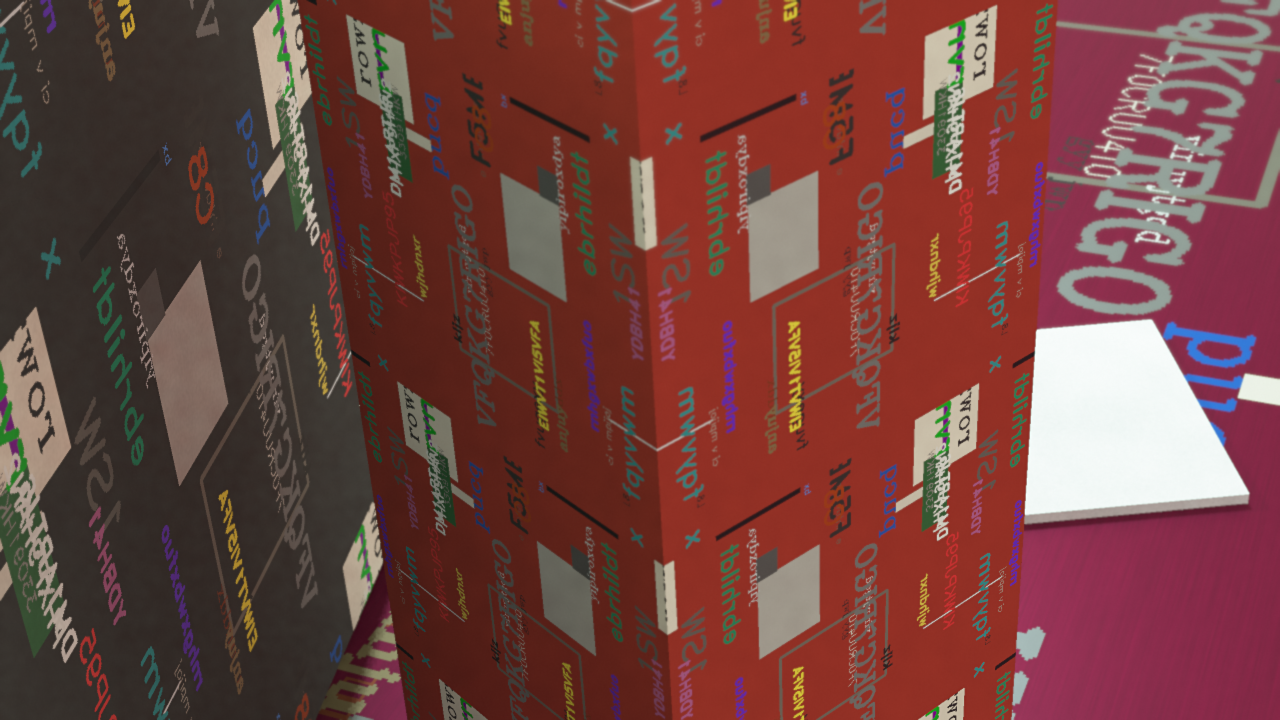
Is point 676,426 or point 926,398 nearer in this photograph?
point 676,426

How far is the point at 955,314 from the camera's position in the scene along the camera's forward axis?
26.9 centimetres

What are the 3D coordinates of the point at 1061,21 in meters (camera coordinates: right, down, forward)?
(0.132, -0.106, 0.640)

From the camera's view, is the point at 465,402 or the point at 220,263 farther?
the point at 220,263

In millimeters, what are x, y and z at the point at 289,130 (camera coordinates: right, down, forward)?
(-62, -40, 358)

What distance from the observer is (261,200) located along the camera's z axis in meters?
0.346

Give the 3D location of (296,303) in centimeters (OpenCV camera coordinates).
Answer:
(-6.2, -1.0, 36.6)

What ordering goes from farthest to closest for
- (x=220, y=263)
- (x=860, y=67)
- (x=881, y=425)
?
(x=220, y=263), (x=881, y=425), (x=860, y=67)

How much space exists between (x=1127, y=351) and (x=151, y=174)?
25.8cm

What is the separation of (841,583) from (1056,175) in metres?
0.303

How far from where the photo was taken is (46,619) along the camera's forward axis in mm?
273

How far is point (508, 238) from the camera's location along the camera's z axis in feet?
0.812

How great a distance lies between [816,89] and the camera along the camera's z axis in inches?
9.19

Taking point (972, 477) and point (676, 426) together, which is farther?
point (972, 477)

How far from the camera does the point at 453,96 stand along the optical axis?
24.4cm

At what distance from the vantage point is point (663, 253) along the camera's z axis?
0.227 m

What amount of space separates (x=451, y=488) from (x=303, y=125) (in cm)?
10.4

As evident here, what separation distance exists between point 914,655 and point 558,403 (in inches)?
2.98

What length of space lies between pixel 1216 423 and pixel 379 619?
0.190m

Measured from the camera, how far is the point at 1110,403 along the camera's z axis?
45.9cm

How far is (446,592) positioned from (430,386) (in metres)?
0.038

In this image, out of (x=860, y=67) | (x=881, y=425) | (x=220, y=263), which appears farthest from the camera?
(x=220, y=263)

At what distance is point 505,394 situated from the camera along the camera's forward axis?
264 millimetres
